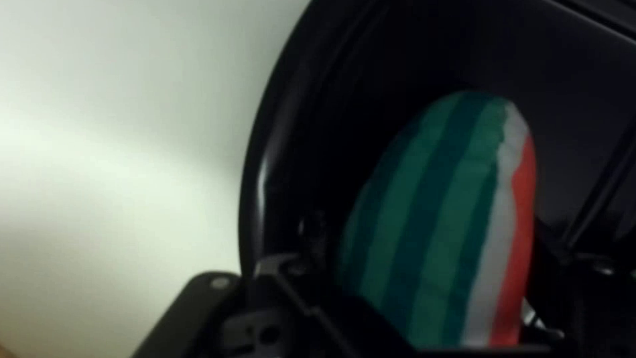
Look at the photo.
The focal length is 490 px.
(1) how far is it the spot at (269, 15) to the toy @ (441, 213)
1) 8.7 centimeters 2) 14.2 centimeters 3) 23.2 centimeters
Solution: 1
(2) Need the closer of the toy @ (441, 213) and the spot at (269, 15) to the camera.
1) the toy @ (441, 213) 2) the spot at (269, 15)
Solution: 1
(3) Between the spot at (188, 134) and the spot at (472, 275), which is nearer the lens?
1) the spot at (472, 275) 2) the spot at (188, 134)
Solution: 1
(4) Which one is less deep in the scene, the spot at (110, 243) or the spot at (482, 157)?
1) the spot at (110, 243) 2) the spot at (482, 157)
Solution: 2
